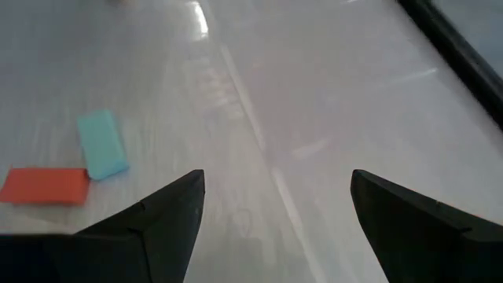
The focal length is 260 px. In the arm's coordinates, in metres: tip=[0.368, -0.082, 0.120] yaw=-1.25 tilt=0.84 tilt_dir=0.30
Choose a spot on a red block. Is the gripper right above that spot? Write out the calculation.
Red block: at (34, 185)
Where the gripper would land: (260, 229)
Offset right in the image ≈ -0.191 m
Offset up in the image ≈ 0.030 m
Image right, in the arm's axes = (cos(yaw), sin(yaw)) = (cos(-1.25), sin(-1.25)) = (0.315, -0.949)
Image up, in the arm's axes = (-sin(yaw), cos(yaw)) = (0.949, 0.315)
Move = offset right * image right + offset up * image up = -0.191 * (0.315, -0.949) + 0.030 * (0.949, 0.315) = (-0.032, 0.191) m
Target = tip + move = (0.368, -0.082) + (-0.032, 0.191) = (0.336, 0.109) m
Length of the move = sqrt((-0.032)^2 + 0.191^2) = 0.194 m
Lined up (within 0.02 m)? 0.194 >= 0.02, so no
